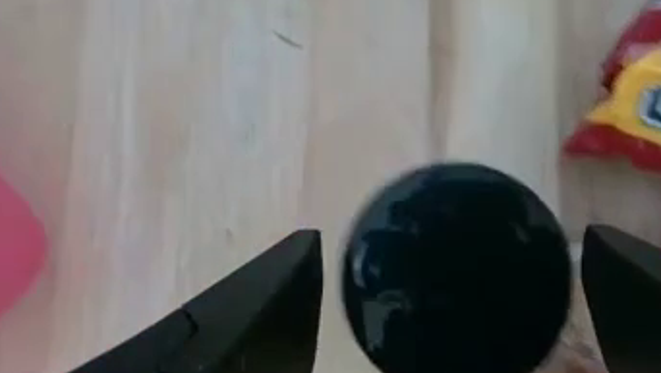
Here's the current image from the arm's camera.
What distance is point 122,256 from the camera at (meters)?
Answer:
0.244 m.
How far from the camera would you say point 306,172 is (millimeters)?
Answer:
236 mm.
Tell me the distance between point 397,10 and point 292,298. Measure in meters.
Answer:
0.174 m.
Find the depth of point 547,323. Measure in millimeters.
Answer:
108 mm.
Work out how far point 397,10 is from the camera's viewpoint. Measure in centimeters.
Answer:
23.7 cm.
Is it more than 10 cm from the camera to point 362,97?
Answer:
Yes.
